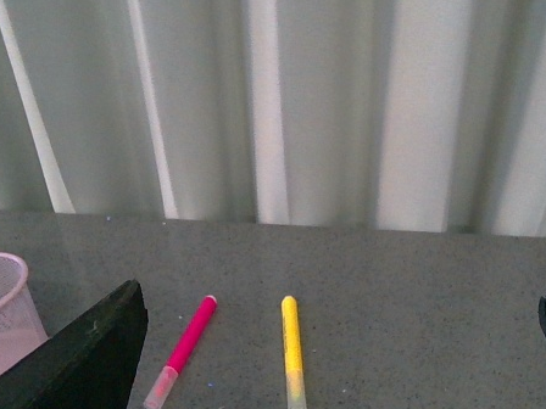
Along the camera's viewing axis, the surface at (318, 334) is 18.8 in out.
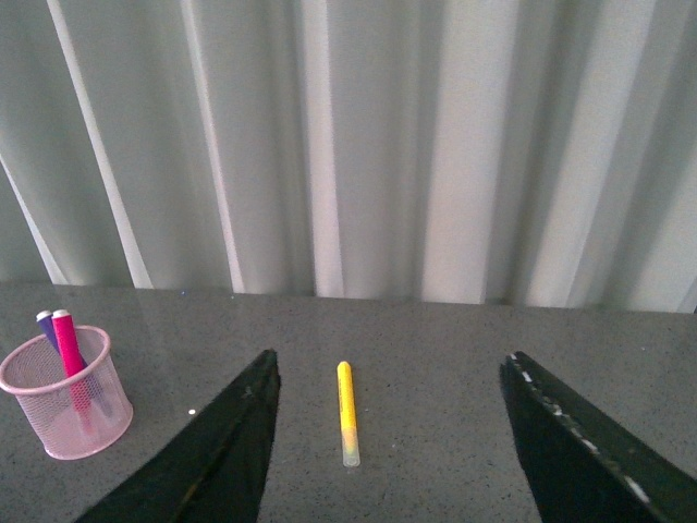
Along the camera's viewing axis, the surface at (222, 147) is 21.4 in out.
